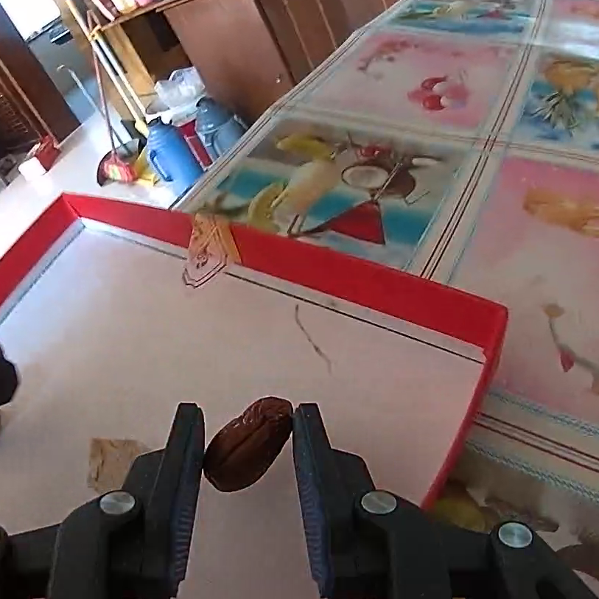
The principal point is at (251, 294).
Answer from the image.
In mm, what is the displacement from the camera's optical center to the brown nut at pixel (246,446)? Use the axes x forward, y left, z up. (113, 0, -38)
